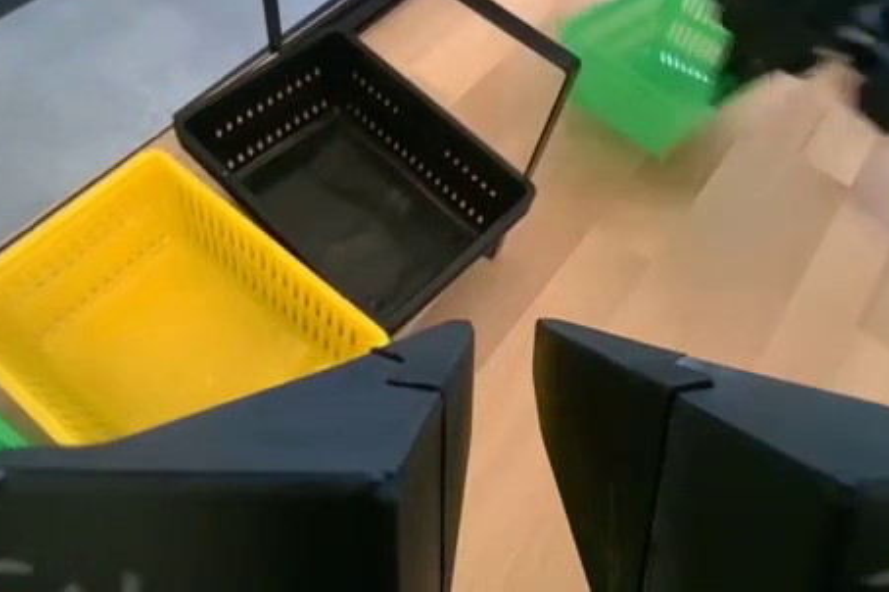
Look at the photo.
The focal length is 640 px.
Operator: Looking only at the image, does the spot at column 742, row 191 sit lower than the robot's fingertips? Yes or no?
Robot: no
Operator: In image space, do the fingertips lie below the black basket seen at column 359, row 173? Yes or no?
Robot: yes
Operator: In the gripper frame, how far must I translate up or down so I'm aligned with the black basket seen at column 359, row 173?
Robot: 4.2cm down
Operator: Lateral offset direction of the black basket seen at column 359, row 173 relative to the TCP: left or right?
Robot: left
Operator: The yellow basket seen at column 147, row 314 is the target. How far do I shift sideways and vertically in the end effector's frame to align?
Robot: 16.5cm to the left / 9.1cm down
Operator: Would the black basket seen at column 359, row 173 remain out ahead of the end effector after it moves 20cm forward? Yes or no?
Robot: yes
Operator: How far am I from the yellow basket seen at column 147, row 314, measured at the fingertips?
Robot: 27.3cm
